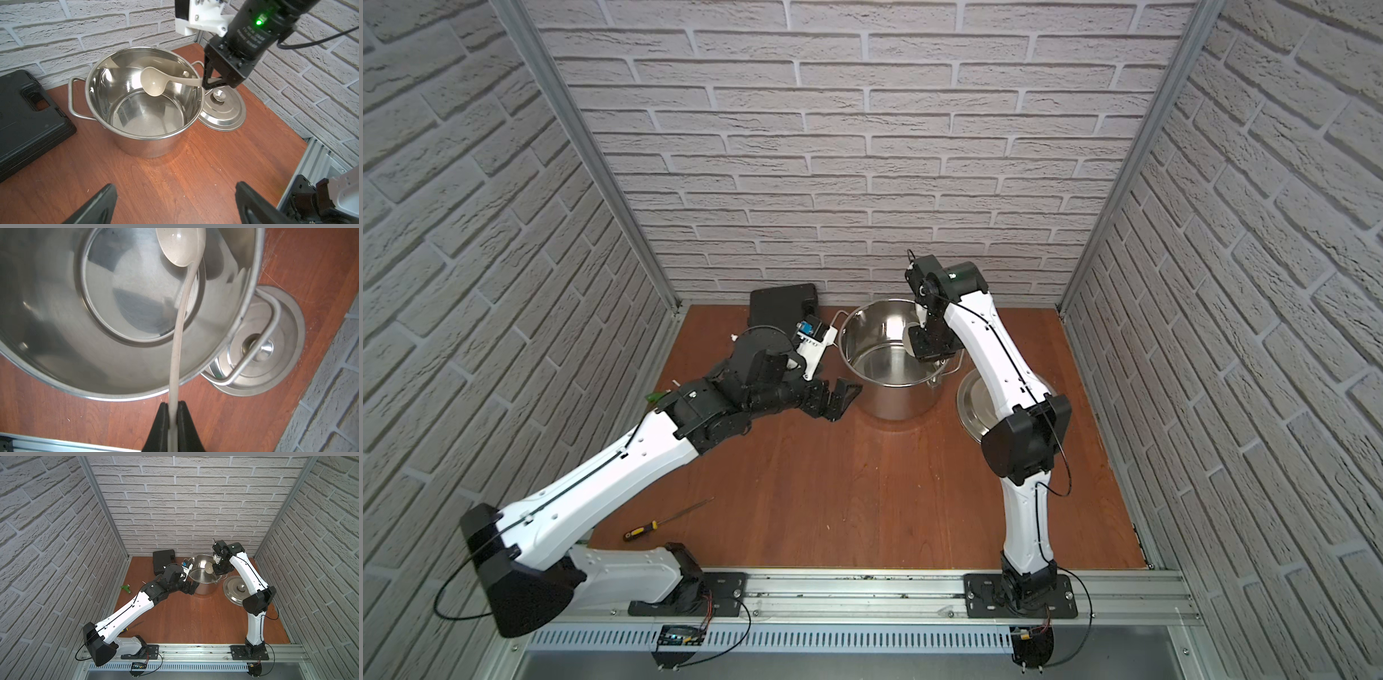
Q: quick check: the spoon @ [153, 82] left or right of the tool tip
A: left
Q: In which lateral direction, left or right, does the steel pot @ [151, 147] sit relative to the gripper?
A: left
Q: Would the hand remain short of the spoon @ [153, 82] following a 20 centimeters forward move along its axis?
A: yes
